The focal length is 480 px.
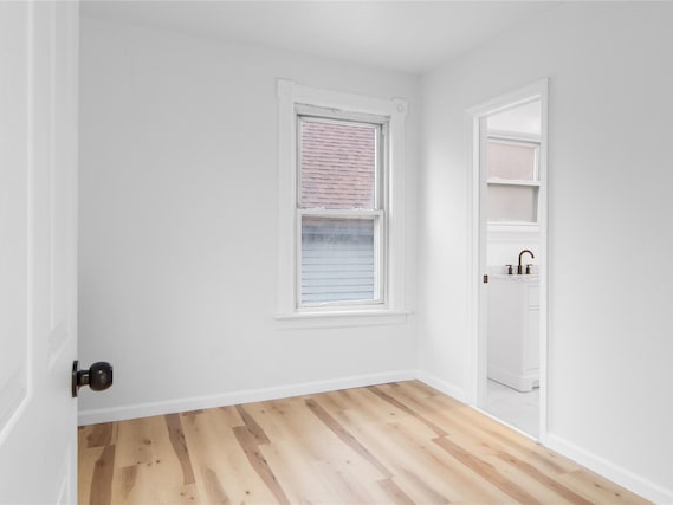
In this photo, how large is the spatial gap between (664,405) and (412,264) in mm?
2174

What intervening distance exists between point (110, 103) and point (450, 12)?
222cm

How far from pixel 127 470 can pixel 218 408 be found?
929 mm

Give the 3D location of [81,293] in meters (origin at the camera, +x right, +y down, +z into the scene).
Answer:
(-1.62, 0.26, 3.10)

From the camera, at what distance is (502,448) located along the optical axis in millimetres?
2788

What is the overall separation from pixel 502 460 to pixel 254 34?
3.09 m

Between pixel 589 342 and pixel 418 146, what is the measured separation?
216 centimetres

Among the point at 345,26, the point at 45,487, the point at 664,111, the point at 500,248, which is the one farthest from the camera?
the point at 500,248

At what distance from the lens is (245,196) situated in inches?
138

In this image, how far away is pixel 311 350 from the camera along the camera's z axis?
3756 millimetres

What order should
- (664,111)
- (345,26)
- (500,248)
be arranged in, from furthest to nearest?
(500,248)
(345,26)
(664,111)

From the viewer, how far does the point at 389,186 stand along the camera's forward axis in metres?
4.02

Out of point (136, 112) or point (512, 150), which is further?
point (512, 150)

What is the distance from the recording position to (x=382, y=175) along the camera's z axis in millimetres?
4058

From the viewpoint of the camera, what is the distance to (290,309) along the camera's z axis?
12.0 ft

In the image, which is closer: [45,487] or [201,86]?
[45,487]

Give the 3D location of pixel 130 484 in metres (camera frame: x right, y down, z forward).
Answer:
(-1.00, 1.13, 2.38)

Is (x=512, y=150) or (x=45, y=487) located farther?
(x=512, y=150)

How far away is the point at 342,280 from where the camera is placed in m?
3.96

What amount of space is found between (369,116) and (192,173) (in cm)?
152

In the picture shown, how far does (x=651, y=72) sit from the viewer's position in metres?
2.26

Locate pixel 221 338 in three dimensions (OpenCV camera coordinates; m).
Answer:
(-0.82, 0.62, 3.47)

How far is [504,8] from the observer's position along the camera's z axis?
2.85m
